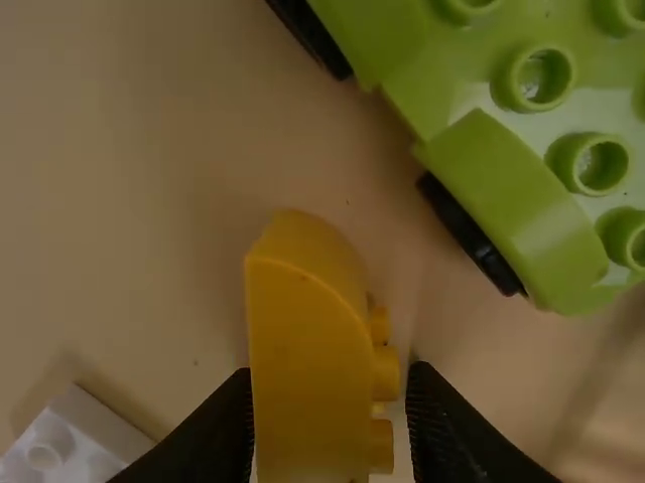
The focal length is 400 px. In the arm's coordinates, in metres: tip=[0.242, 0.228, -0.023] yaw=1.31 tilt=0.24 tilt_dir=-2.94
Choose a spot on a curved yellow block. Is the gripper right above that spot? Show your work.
Curved yellow block: at (318, 372)
Going straight down, the gripper lands at: (333, 387)
Offset right in the picture ≈ 0.000 m
Offset up in the picture ≈ 0.022 m
Picture right, in the arm's axes = (cos(yaw), sin(yaw)) = (cos(1.31), sin(1.31)) = (0.258, 0.966)
Picture up, in the arm's axes = (-sin(yaw), cos(yaw)) = (-0.966, 0.258)
Move = offset right · picture right + offset up · picture up = 0.000 · (0.258, 0.966) + 0.022 · (-0.966, 0.258) = (-0.021, 0.006) m
Target = tip + move = (0.242, 0.228) + (-0.021, 0.006) = (0.221, 0.234) m
Length of the move = √((-0.021)² + 0.006²) = 0.022 m
Lined up (within 0.02 m)? 0.022 ≥ 0.02, so no
